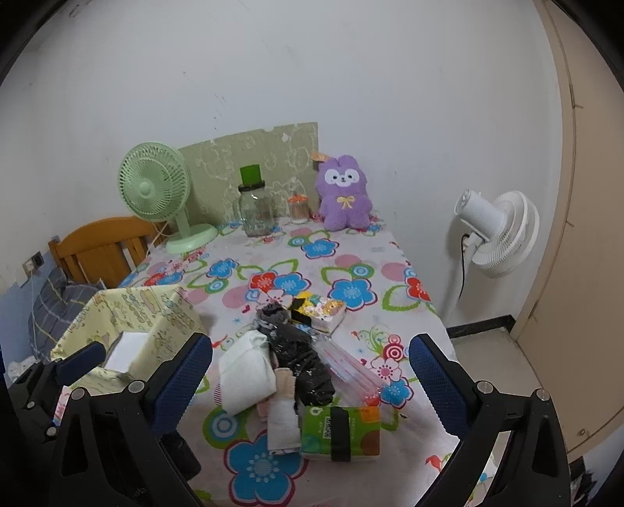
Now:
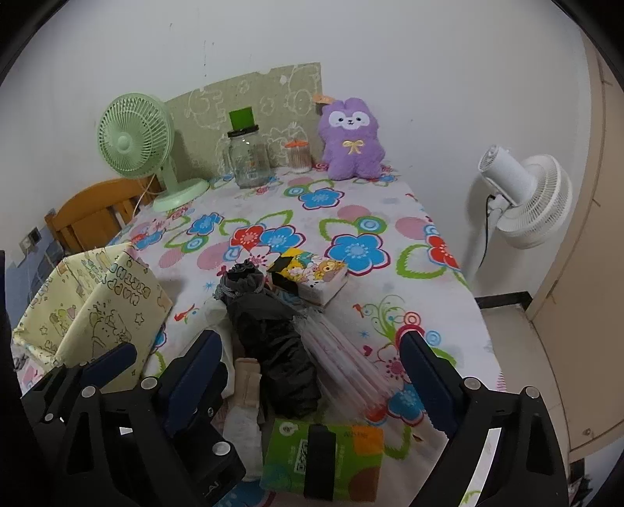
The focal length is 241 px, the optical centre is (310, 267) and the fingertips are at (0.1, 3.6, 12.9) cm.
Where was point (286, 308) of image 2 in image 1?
[306, 334]
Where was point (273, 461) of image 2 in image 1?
[307, 433]
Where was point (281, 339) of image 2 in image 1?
[305, 355]
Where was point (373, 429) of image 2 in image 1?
[372, 407]
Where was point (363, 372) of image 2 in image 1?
[364, 375]
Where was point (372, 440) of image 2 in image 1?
[372, 414]
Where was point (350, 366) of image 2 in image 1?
[354, 371]
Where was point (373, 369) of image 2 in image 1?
[369, 372]
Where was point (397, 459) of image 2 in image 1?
[391, 431]
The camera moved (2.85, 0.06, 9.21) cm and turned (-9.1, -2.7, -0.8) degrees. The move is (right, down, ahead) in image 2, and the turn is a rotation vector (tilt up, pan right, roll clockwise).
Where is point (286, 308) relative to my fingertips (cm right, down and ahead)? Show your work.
In image 1: (306, 334)
Lens distortion: small
Corrected for the turn = (306, 334) rotated by (9.1, 2.7, 0.8) degrees = (317, 294)
Shift in x = 317 - 286 = 31 px
Pixels from centre = 317 - 310 = 7 px
Depth = (focal length · move right - pixels from centre · move ahead) / shift = (241 · 2.85 - 7 · 9.21) / 31 = (686.85 - 64.47) / 31 = 622.38 / 31 = 20.1 cm
Right of the camera = (x - centre x) · depth / focal length = (286 - 310) · 20.1 / 241 = -2.0 cm
Down from the camera = (y - centre y) · depth / focal length = (308 - 267) · 20.1 / 241 = 3.4 cm
Offset = (right, down, depth) - fingertips = (-2.0, 3.4, 20.1) - (0.1, 3.6, 12.9) = (-2.1, -0.2, 7.2) cm
Is that point where the fingertips would close? no
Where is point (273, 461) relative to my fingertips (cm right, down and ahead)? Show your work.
In image 1: (307, 433)
Lens distortion: too large to triangulate
Depth by eye ≈ 11.3 cm
Right of the camera ≈ -2.3 cm
Down from the camera ≈ 12.1 cm
Offset = (right, down, depth) - fingertips = (-2.3, 12.1, 11.3) - (0.1, 3.6, 12.9) = (-2.4, 8.5, -1.6) cm
Is that point where the fingertips would close? no
